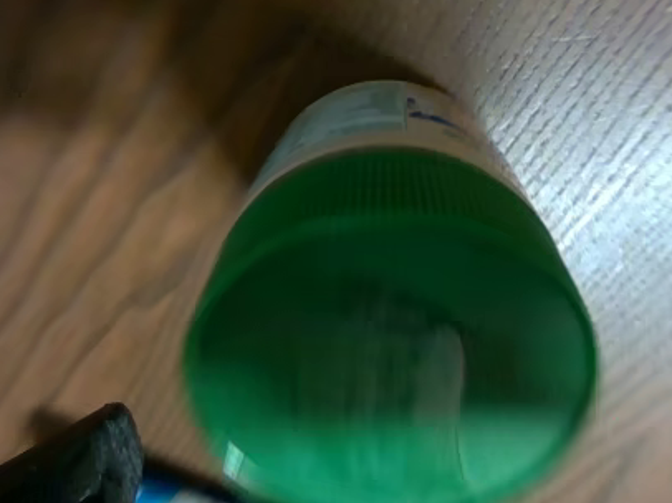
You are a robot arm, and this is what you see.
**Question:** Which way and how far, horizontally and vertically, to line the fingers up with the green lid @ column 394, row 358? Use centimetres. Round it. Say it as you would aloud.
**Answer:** Left by zero centimetres; up by two centimetres

